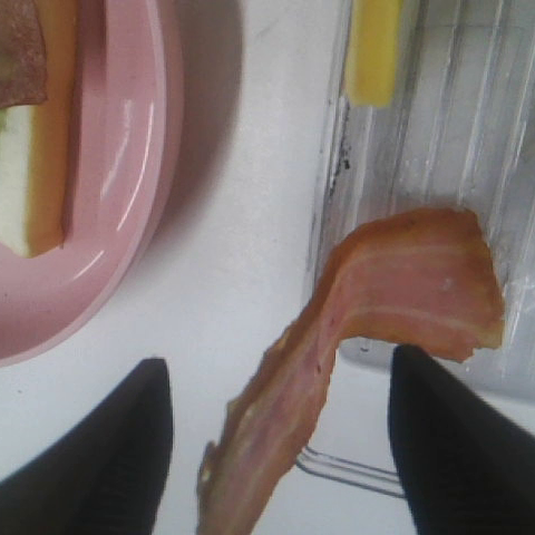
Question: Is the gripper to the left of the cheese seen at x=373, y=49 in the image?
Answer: Yes.

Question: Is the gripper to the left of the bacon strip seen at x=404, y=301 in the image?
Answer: Yes.

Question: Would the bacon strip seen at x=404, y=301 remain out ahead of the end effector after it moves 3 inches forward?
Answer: No.

